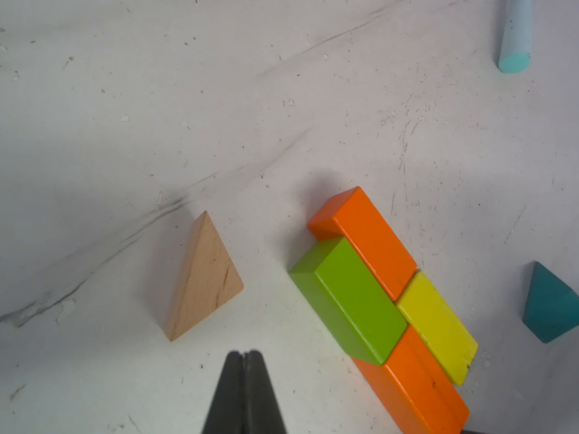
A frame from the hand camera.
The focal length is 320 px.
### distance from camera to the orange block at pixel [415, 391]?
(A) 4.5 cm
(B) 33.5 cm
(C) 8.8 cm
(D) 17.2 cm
(D) 17.2 cm

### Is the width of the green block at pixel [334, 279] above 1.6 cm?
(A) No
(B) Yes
(B) Yes

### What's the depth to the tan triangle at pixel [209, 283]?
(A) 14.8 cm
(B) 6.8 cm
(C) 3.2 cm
(A) 14.8 cm

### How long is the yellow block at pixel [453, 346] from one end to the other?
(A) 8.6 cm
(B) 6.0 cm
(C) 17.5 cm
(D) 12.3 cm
(B) 6.0 cm

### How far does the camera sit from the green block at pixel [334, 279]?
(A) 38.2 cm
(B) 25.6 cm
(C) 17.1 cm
(C) 17.1 cm

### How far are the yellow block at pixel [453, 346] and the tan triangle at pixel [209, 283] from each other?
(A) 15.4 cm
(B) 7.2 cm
(A) 15.4 cm

